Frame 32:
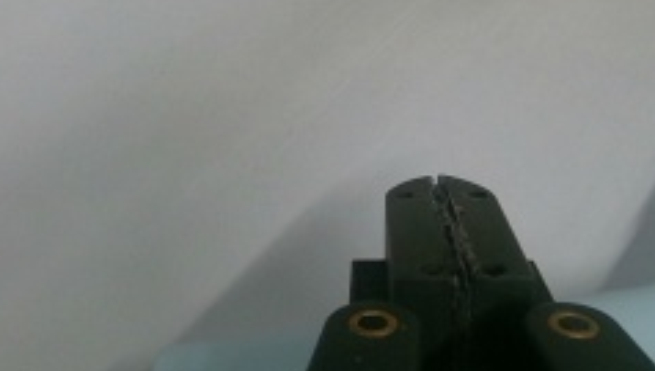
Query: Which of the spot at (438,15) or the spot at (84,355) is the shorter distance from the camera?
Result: The spot at (84,355) is closest.
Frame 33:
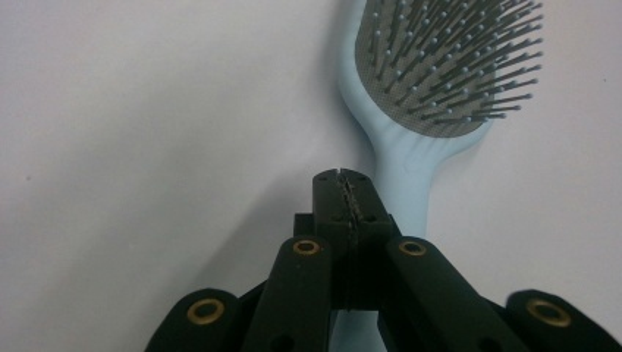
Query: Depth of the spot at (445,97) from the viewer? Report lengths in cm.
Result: Close to 9.8cm.
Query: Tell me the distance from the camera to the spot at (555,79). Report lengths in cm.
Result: Maybe 15.9cm.
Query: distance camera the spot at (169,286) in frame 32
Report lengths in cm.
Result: The spot at (169,286) in frame 32 sits about 12.0cm away.
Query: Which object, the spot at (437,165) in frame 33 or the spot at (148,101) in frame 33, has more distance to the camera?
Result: Looks like the spot at (148,101) in frame 33.
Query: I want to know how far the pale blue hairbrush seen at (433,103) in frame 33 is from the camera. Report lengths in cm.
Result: 9.8cm, roughly.
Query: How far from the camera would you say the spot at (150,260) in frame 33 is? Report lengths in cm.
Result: It's about 10.5cm away.
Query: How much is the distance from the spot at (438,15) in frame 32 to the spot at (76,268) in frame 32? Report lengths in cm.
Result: Estimated: 10.5cm.
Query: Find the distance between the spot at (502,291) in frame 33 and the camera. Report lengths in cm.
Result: 12.0cm.
